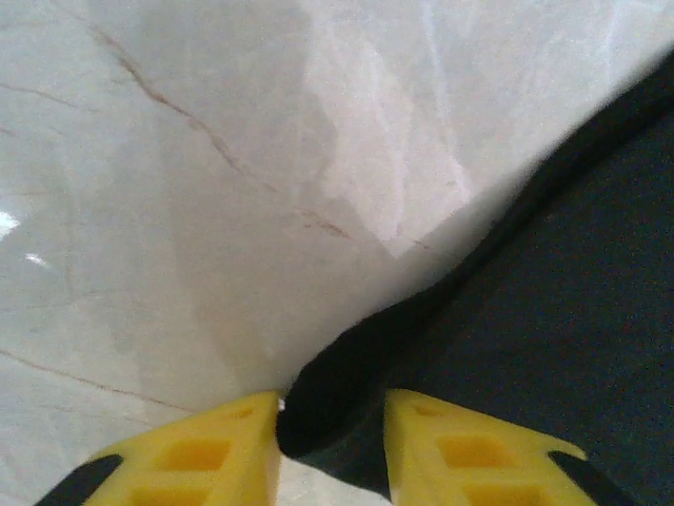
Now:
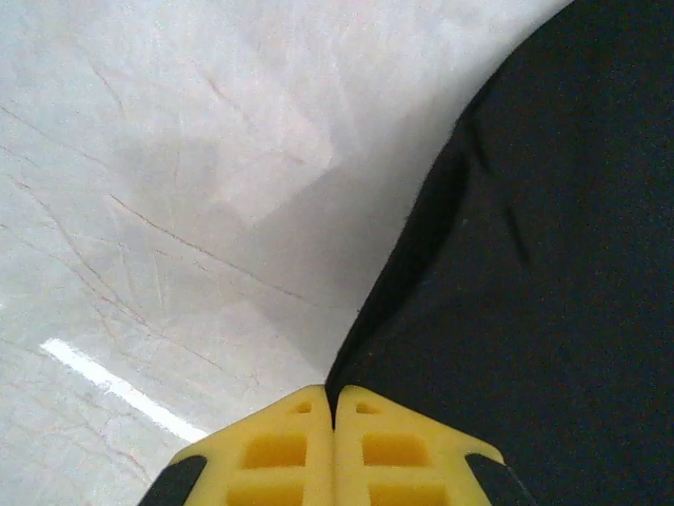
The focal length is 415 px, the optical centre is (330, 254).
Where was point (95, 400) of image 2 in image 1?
out of view
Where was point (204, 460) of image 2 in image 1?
on the gripper
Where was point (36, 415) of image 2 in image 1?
out of view
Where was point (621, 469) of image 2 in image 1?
out of view
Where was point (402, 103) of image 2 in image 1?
[570, 97]
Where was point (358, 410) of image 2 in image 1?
on the gripper
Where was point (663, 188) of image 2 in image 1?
out of view
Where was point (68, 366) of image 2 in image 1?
out of view
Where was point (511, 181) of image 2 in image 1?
out of view
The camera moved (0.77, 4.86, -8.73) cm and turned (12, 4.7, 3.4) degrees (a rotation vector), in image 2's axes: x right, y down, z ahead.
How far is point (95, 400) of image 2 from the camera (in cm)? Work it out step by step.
In image 1: out of view, so can't triangulate
Depth ≈ 15.1 cm
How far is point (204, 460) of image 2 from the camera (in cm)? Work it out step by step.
In image 1: it moves with the camera, so can't triangulate
Depth ≈ 6.1 cm
